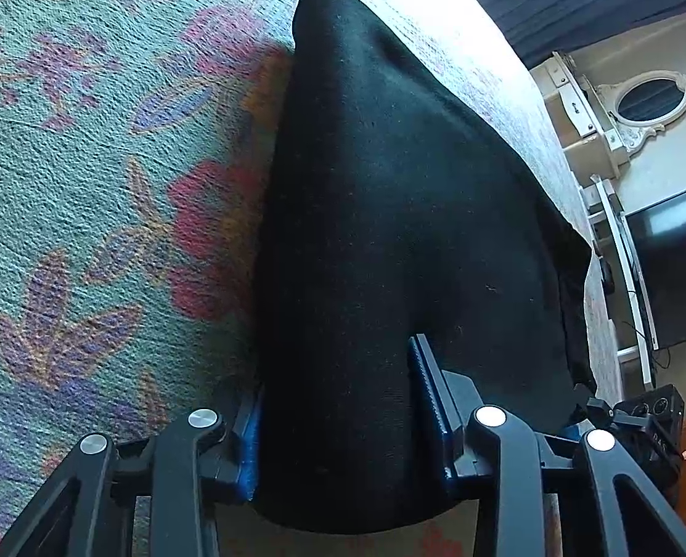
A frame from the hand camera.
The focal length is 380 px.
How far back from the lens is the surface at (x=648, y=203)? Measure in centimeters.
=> Maybe 187.6 cm.
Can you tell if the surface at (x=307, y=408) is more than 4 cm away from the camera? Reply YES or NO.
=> YES
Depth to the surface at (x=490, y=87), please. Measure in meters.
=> I'd say 0.536 m.
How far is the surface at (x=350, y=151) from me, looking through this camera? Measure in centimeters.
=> The surface at (x=350, y=151) sits about 12.9 cm away.
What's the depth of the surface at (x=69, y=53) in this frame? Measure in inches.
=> About 3.2 in.
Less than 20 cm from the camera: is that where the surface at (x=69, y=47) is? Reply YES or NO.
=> YES
